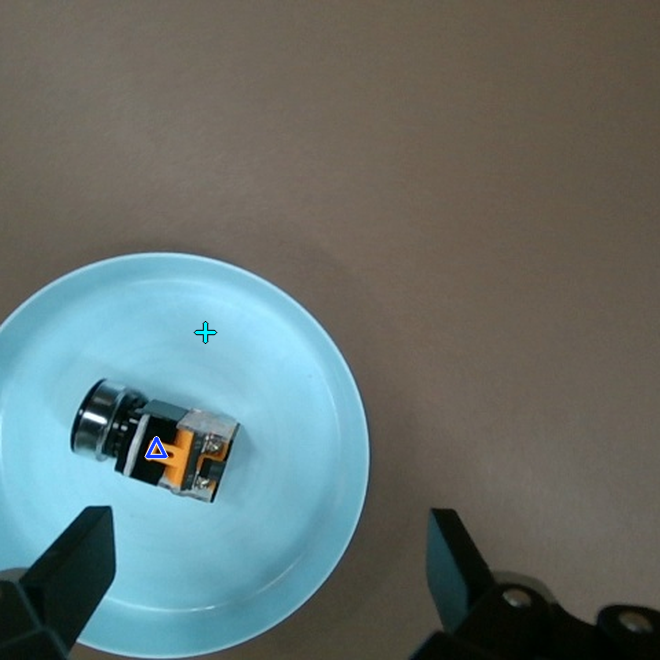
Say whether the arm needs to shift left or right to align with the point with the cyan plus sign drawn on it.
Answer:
left
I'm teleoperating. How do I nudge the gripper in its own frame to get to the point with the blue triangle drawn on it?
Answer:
left 52 mm, up 10 mm, forward 60 mm
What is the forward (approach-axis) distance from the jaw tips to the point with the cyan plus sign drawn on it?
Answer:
~94 mm
